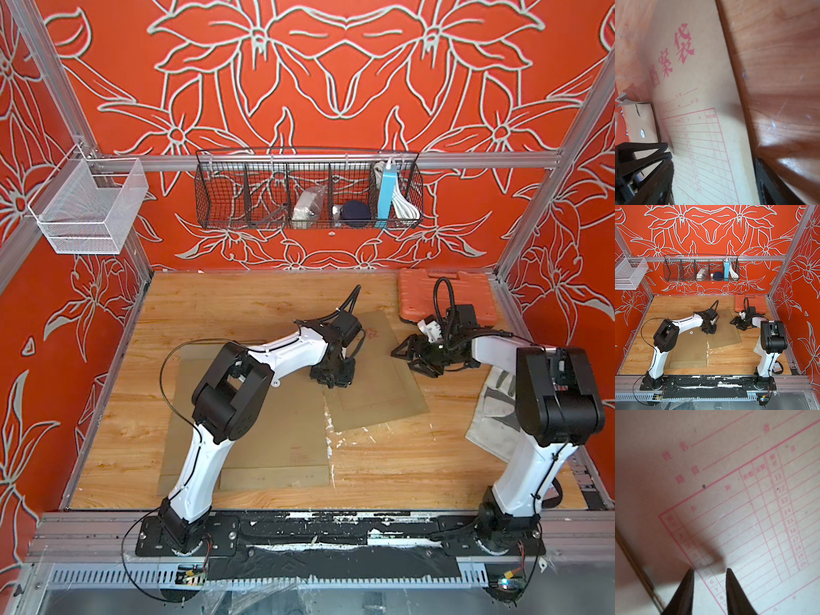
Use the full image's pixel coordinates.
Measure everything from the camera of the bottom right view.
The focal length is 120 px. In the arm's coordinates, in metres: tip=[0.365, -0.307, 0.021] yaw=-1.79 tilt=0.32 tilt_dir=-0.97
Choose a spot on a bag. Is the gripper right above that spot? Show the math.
Bag: at (737, 498)
Going straight down, the gripper lands at: (707, 573)
Error right in the image ~ 0.023 m
Error up in the image ~ 0.058 m
Image right, in the arm's axes = (cos(yaw), sin(yaw)) = (cos(-1.79), sin(-1.79)) = (-0.217, -0.976)
Image up, in the arm's axes = (-sin(yaw), cos(yaw)) = (0.976, -0.217)
Move = error right * image right + error up * image up = 0.023 * (-0.217, -0.976) + 0.058 * (0.976, -0.217) = (0.052, -0.035) m
Target = tip + move = (0.365, -0.307) + (0.052, -0.035) = (0.417, -0.342) m
Length of the move = sqrt(0.052**2 + (-0.035)**2) = 0.063 m
Lined up (within 0.02 m)? 0.063 >= 0.02, so no
